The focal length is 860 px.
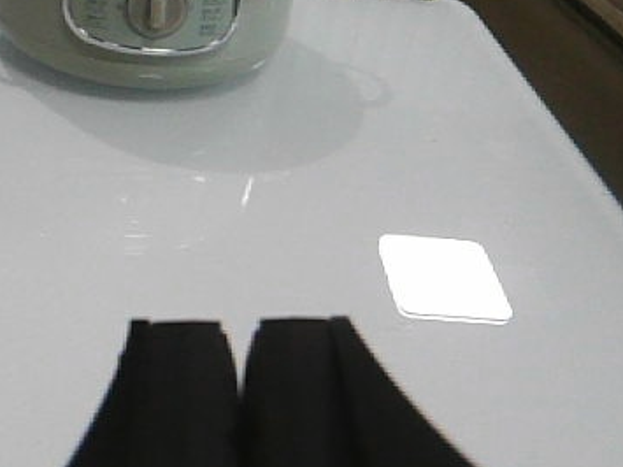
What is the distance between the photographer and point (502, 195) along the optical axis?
2.086ft

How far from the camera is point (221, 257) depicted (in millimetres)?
510

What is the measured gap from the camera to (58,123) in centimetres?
59.5

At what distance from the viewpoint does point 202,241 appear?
0.518m

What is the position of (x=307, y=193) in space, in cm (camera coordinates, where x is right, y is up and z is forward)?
(-0.2, 2.7, 58.6)

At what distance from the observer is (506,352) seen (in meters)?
0.501

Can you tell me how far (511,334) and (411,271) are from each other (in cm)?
6.7

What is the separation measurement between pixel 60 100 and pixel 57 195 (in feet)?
0.399

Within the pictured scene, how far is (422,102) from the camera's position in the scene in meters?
0.729

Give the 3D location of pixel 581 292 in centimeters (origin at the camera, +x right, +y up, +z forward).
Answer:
(16.6, -3.5, 56.1)

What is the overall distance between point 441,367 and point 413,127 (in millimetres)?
263

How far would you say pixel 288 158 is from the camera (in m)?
0.616

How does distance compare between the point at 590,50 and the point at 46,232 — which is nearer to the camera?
the point at 46,232

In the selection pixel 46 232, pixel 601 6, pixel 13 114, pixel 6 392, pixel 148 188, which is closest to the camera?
pixel 6 392

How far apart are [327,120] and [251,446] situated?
587mm

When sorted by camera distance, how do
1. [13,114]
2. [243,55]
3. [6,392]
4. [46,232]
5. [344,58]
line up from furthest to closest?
[344,58]
[243,55]
[13,114]
[46,232]
[6,392]

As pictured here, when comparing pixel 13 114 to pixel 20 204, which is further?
pixel 13 114

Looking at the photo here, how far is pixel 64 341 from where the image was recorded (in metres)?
0.428

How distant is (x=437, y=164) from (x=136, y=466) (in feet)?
1.909

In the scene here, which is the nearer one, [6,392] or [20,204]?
[6,392]

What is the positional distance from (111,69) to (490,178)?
289mm

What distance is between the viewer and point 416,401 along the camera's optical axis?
0.457 m

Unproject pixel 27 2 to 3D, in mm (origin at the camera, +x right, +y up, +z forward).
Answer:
(-203, 165, 593)
